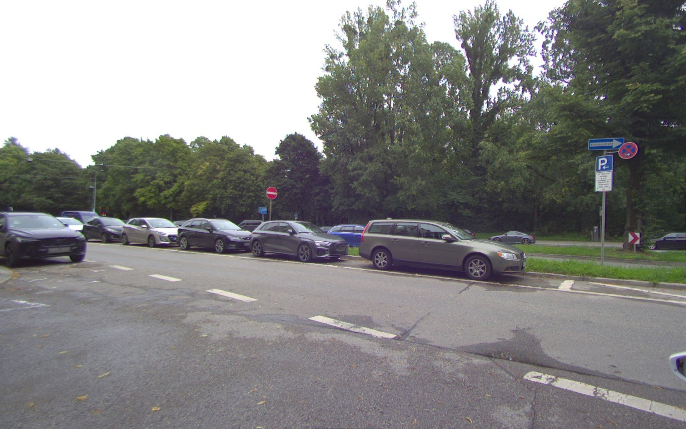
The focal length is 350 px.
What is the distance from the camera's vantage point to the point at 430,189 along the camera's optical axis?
46274 mm

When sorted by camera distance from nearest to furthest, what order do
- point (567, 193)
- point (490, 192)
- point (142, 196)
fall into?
point (567, 193) → point (490, 192) → point (142, 196)

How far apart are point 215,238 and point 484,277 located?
1102 centimetres

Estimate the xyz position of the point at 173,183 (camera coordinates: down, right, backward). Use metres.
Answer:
(-5.94, -32.02, -65.38)

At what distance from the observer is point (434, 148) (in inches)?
1719

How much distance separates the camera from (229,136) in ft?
242

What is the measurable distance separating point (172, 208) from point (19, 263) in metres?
65.9

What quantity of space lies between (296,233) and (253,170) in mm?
51238

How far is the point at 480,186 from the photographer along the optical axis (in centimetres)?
4810

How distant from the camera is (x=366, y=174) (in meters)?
44.2

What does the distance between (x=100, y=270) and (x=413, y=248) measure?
28.0ft

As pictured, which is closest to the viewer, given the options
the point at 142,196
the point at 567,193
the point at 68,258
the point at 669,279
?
the point at 669,279

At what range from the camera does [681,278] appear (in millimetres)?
8295

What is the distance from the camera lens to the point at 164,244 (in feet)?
57.4

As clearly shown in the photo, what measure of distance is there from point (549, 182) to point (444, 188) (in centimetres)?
1271

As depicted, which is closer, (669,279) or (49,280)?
(49,280)

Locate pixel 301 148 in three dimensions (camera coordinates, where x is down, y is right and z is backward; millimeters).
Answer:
(-10096, -6729, -53952)

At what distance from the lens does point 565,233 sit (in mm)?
40165

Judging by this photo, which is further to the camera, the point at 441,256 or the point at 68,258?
the point at 68,258

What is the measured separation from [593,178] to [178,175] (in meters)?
64.9

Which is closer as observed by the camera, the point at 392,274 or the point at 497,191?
the point at 392,274

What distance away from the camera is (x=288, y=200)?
52739 mm

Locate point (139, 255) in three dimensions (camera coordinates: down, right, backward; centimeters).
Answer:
(136, -770, -1312)
